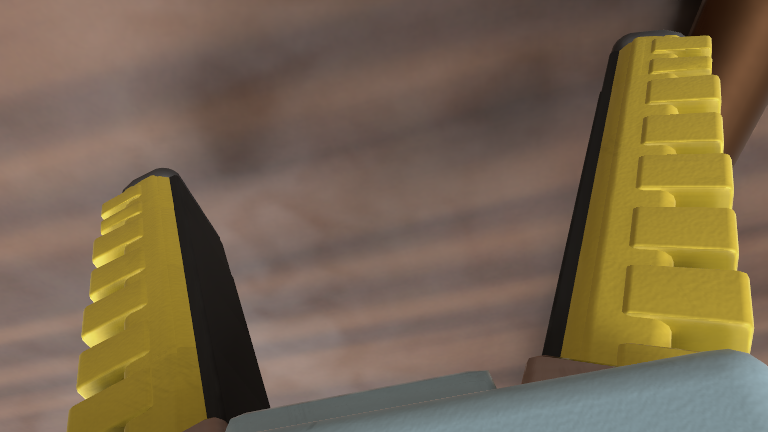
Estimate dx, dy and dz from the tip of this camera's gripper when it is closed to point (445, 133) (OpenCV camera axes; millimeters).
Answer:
(16, -9, 24)

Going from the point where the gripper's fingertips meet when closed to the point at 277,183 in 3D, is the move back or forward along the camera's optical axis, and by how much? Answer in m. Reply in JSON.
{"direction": "forward", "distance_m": 0.035}

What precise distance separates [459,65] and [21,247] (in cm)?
16.3

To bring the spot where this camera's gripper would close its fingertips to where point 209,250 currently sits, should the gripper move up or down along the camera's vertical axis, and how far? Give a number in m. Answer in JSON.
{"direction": "down", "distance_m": 0.024}

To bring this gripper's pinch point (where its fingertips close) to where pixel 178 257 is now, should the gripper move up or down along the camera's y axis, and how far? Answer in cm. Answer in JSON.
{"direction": "down", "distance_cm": 2.4}

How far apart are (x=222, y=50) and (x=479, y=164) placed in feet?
0.271

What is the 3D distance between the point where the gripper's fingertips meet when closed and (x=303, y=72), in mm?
37

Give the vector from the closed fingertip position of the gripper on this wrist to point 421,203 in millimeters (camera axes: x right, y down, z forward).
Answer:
(10, 12, 41)

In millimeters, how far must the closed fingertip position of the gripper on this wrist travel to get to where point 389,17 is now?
36

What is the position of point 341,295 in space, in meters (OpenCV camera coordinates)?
(-0.016, 0.030, 0.207)

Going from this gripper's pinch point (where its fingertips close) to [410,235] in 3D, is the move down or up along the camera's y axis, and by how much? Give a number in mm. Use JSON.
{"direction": "down", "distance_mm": 23}

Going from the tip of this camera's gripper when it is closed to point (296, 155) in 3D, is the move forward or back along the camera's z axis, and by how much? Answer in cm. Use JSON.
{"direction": "forward", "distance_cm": 2.9}

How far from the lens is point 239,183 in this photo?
0.574 feet

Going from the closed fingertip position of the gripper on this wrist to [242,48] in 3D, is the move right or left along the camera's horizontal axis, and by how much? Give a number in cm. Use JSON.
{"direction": "left", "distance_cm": 4.1}

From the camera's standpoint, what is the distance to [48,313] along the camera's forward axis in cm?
21.2

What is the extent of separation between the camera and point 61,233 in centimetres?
18.7

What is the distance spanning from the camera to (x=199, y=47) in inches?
5.80

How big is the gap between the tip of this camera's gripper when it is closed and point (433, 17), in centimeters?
3.8

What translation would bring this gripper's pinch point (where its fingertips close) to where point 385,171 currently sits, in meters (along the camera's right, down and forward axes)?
(-0.002, 0.002, 0.033)

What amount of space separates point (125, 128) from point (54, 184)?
3.5cm
